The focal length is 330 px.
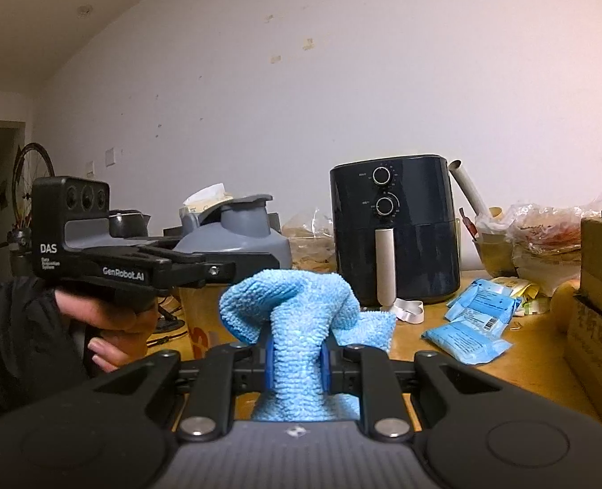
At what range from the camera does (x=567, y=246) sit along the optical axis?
364 millimetres

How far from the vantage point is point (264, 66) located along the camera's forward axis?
3.758ft

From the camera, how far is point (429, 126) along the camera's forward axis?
95.2 centimetres

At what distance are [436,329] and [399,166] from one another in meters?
0.31

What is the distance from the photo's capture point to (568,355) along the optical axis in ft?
0.90

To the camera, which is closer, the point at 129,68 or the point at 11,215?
the point at 129,68

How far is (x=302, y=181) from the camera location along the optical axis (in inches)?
45.14

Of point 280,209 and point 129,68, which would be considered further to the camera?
point 129,68

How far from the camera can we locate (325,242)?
3.092ft

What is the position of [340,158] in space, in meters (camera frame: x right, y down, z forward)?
(0.132, -0.290, 1.083)

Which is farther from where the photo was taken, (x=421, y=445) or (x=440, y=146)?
(x=440, y=146)

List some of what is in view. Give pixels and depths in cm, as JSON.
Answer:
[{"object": "bunched blue cloth", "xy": [296, 306], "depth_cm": 12.5}, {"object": "wooden table", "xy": [533, 360], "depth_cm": 30.9}, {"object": "black air fryer", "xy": [395, 230], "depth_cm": 59.2}]

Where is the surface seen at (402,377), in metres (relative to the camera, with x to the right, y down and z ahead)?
(0.031, 0.040, 0.091)

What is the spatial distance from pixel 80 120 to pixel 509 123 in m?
2.26

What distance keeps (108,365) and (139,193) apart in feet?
4.76

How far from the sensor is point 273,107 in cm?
115.2

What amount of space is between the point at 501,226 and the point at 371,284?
1.023 feet

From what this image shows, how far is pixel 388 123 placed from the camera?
100.3 centimetres
